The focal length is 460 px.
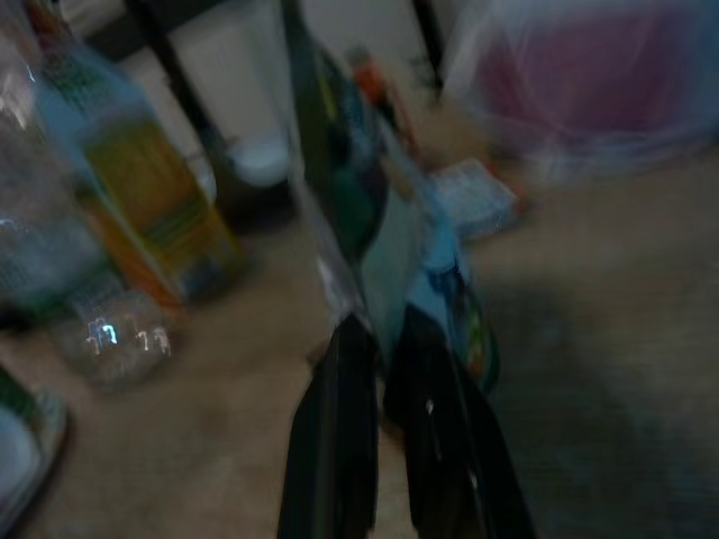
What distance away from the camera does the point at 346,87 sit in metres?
0.11

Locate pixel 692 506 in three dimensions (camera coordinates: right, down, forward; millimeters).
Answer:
(76, 54, 104)

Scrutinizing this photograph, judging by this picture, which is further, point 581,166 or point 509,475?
point 581,166

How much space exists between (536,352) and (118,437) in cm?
19.7

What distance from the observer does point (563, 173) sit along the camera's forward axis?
0.26 m

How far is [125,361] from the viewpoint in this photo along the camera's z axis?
28.6 centimetres

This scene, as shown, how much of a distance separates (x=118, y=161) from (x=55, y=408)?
0.16 meters

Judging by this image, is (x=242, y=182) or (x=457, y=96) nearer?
(x=457, y=96)

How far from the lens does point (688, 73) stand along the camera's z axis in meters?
0.23

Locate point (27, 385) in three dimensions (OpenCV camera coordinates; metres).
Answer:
(-0.222, 0.077, 0.303)

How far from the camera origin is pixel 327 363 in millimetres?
81

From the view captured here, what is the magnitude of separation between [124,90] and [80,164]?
0.06 metres

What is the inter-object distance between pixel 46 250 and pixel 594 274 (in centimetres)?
29.7

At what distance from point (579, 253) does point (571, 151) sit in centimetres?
10.2

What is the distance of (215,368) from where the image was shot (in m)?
0.24

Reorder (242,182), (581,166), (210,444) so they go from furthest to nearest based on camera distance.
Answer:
(242,182) → (581,166) → (210,444)

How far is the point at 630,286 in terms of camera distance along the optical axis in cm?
16.9

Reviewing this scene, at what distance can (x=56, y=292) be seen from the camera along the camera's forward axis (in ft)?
0.91

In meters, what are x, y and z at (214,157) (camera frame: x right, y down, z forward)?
(-0.122, -0.092, 0.377)

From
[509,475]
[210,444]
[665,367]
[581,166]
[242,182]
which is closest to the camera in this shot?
[509,475]

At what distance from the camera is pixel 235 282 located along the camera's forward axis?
0.32m

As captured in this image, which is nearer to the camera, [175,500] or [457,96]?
[175,500]
